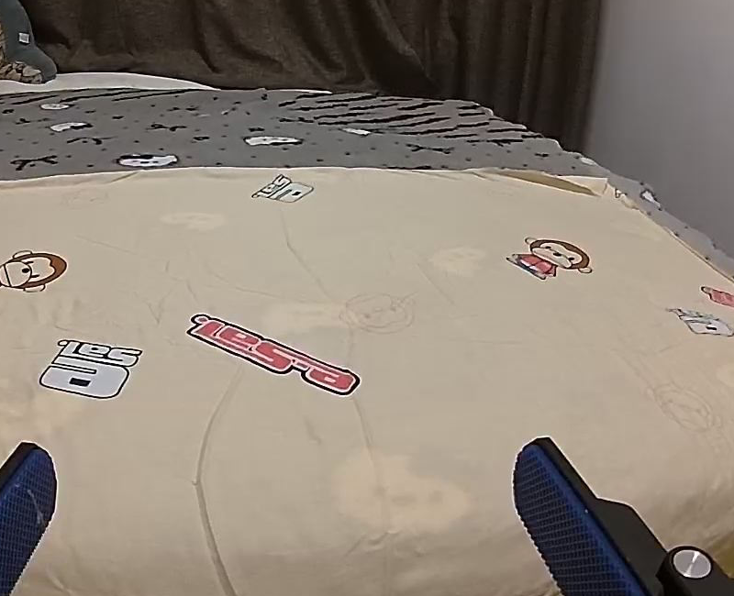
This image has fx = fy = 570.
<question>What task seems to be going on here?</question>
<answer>Probably making or tidying a bed</answer>
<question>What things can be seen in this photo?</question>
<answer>There is a cream cover with monkey prints, a grey patterned cover, a dark brown curtain, a pale wall, part of a grey item in the far corner and two blue-padded gripper jaws.</answer>
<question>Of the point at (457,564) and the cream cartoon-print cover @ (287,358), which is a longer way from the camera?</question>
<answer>the cream cartoon-print cover @ (287,358)</answer>
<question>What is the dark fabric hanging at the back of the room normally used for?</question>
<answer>It looks like a curtain, which is normally used to block light and give privacy.</answer>
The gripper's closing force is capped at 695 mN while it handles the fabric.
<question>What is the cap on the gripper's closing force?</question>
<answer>695 mN</answer>
